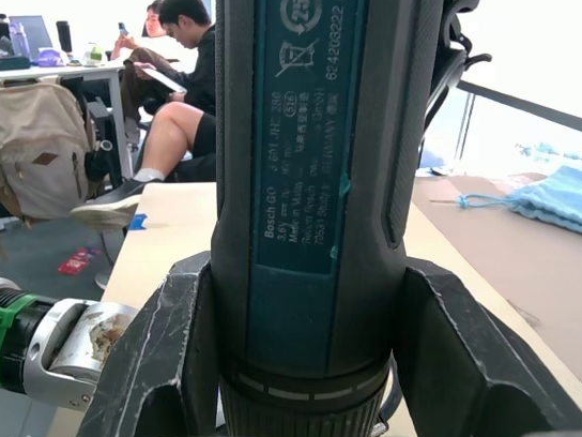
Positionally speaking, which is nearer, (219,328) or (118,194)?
(219,328)

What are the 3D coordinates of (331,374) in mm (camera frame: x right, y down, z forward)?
(7, 29, 78)

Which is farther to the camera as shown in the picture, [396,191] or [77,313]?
[77,313]

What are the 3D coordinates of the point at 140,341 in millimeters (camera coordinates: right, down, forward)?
(-22, 18, 62)

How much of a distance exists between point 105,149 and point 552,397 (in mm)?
1297

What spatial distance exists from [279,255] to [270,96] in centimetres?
2.5

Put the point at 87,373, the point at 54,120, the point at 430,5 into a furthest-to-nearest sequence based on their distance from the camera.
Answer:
the point at 54,120
the point at 87,373
the point at 430,5

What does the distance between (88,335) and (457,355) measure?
0.708 ft

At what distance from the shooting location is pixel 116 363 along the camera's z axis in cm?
6.0

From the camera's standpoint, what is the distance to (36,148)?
1.123 m

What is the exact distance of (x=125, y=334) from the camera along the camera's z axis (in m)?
0.064

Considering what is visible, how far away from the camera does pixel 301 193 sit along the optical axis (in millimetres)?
66

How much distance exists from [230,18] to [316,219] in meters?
0.033

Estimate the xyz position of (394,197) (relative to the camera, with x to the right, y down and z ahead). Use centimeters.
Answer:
(1.7, -0.3, 6.9)

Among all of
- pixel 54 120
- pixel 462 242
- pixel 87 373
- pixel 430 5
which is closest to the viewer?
pixel 430 5

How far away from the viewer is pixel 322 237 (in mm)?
67

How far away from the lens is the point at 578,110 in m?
0.928

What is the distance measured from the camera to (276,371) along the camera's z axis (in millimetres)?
78

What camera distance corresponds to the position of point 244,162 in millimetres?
66

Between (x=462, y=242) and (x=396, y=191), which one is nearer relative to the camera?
(x=396, y=191)

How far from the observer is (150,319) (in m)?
0.066

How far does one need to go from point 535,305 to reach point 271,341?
0.396m
